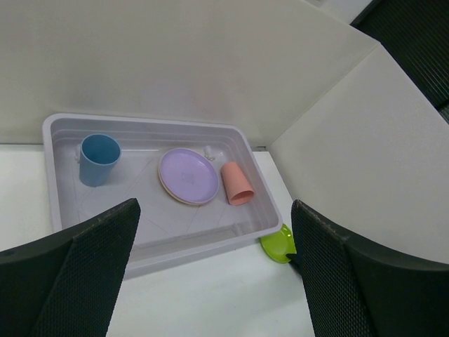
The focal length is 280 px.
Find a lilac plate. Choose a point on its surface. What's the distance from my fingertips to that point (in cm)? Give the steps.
Where the fingertips would meet: pixel (213, 201), depth ≈ 14.9 cm
Lilac plate: pixel (189, 177), depth ≈ 86.9 cm
Forward = object depth - fingertip depth = 86.9 - 14.9 = 72.0 cm
Right of the fingertips ≈ -10.3 cm
Down from the fingertips ≈ 0.3 cm
Total distance = sqrt(forward^2 + right^2 + down^2) = sqrt(72.0^2 + (-10.3)^2 + 0.3^2) = 72.7 cm
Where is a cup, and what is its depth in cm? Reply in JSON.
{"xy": [100, 151], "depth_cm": 67.2}
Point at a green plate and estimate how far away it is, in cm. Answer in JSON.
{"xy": [278, 245], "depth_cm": 91.9}
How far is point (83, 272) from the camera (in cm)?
9.1
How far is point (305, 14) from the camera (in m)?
0.65
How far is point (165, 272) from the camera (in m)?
0.69
